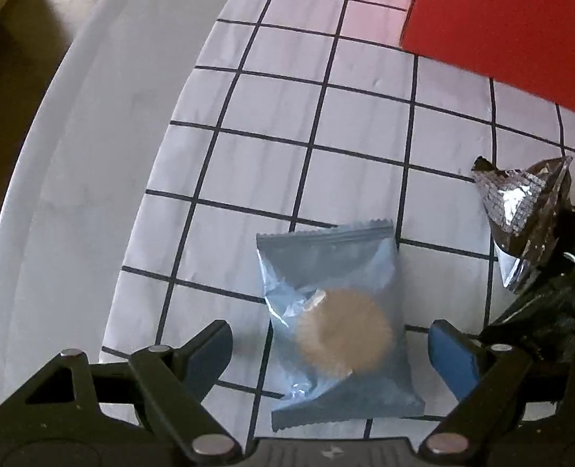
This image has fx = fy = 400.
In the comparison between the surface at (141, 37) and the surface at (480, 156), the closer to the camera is the surface at (480, 156).
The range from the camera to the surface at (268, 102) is 19cm.
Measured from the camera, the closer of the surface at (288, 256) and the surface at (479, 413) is the surface at (479, 413).
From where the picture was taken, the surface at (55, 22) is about 128cm away.
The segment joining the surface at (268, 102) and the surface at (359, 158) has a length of 6cm.
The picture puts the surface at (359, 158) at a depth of 18cm.
